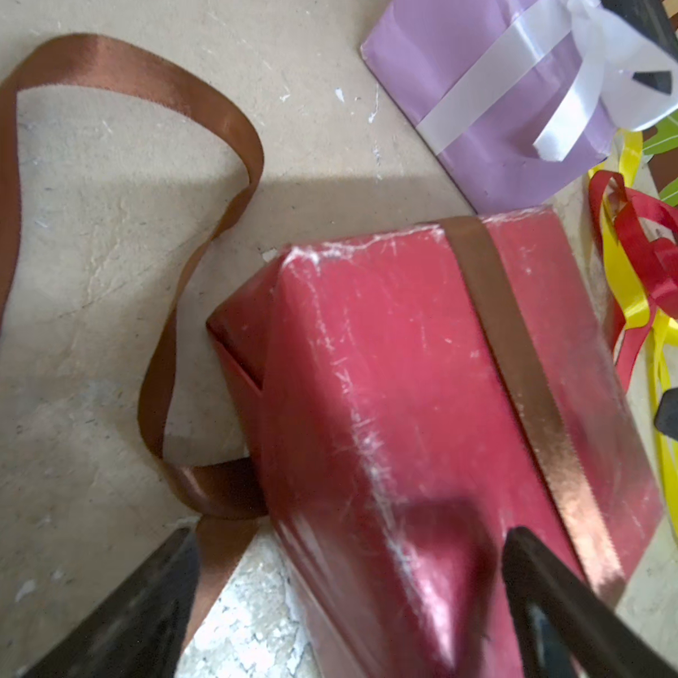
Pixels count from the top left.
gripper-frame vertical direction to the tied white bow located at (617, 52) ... Up
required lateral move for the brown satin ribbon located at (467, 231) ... Right
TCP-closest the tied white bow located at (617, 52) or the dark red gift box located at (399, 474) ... The dark red gift box
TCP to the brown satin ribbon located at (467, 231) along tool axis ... 2.4 in
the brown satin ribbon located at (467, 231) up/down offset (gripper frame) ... Up by 2.4 in
